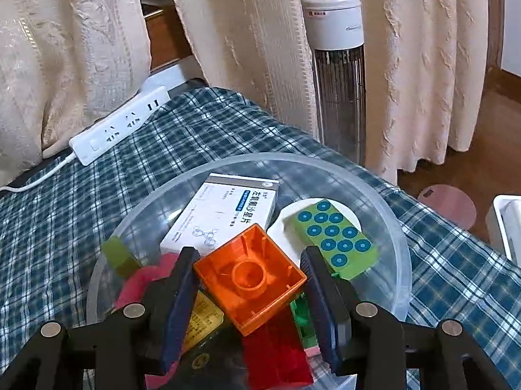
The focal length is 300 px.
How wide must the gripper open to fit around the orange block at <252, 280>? Approximately 3.1 cm.
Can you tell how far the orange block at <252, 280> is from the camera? Approximately 10.5 cm.
